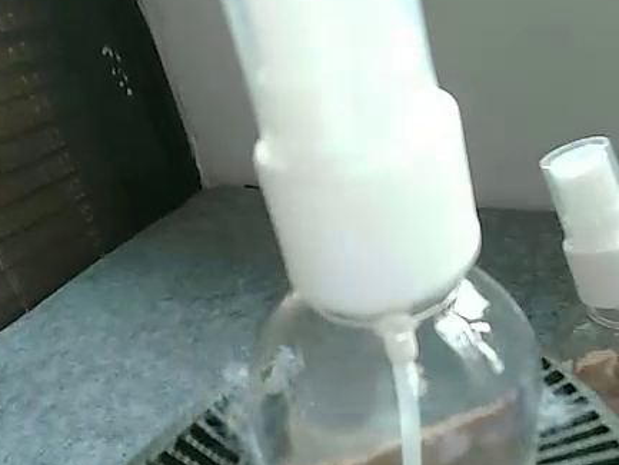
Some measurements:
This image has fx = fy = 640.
### Point (20, 377) — depth? Use cm.
39.6 centimeters.

### Checking: how far is point (140, 185) from point (137, 351)? Use cm.
Estimated: 21.7 centimeters.

### Which has more distance from the camera: point (173, 35) or point (30, 449)?
Farther: point (173, 35)

